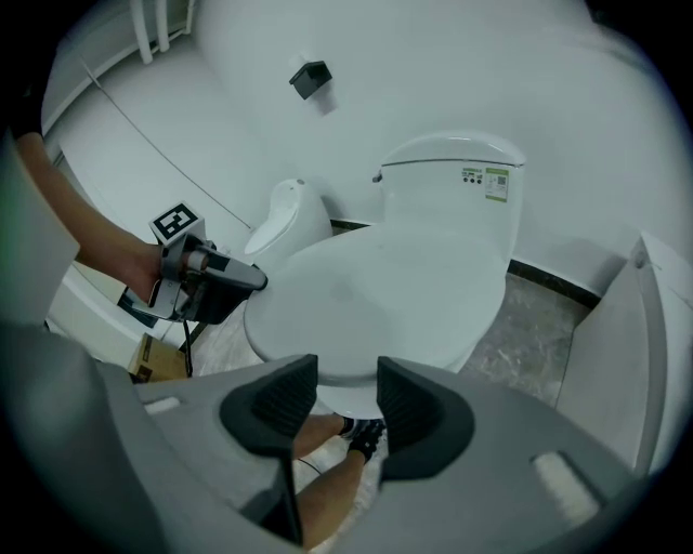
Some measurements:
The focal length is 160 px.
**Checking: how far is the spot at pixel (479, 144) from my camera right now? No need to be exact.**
approximately 231 mm

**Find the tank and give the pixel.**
(455, 173)

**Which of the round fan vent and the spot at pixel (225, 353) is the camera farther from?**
not found

